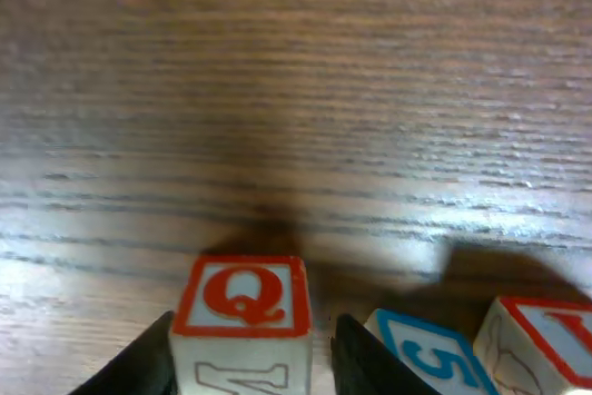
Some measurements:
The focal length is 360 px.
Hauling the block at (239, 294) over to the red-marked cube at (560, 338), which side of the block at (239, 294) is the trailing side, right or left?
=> Left.
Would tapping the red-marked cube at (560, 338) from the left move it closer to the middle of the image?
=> No.
